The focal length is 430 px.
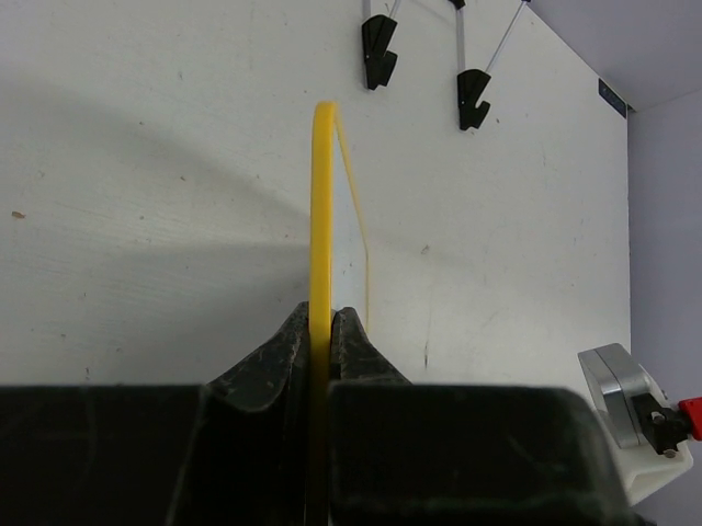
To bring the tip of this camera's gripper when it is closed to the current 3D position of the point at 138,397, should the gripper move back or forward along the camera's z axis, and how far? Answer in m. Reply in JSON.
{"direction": "back", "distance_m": 0.115}

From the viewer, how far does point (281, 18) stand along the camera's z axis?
1.264 feet

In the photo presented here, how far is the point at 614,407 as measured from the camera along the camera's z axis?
0.694 ft

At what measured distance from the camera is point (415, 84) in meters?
0.478

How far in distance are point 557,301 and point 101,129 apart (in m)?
0.581

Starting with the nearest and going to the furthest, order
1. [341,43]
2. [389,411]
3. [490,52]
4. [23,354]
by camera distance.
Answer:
1. [389,411]
2. [23,354]
3. [341,43]
4. [490,52]

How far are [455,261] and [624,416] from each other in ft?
0.955

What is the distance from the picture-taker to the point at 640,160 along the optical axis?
0.816 meters

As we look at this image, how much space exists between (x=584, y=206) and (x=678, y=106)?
329 mm

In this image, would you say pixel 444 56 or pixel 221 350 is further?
pixel 444 56

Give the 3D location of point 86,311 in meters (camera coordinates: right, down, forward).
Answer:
(-0.168, 0.029, 0.280)

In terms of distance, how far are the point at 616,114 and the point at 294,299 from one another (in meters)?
0.750

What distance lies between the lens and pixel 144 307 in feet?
0.985

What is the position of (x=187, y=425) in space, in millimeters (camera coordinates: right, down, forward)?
(-14, 14, 38)

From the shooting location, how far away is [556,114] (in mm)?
653

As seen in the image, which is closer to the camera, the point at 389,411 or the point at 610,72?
the point at 389,411

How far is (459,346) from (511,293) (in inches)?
4.73

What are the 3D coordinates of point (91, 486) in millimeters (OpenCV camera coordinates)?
(-18, 15, 30)

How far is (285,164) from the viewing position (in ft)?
1.229

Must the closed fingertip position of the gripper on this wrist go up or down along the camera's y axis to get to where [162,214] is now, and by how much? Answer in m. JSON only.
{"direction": "up", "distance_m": 0.055}

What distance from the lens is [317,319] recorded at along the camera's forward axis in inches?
4.39

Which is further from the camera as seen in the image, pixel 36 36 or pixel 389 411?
pixel 36 36

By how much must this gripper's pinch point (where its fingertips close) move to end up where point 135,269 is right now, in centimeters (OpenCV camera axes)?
(-14.0, -1.5, 15.0)

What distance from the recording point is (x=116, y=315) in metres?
0.290

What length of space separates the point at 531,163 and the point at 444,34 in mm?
213

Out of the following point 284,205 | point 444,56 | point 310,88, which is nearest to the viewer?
point 284,205

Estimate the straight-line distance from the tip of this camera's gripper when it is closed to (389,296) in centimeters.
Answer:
28.5
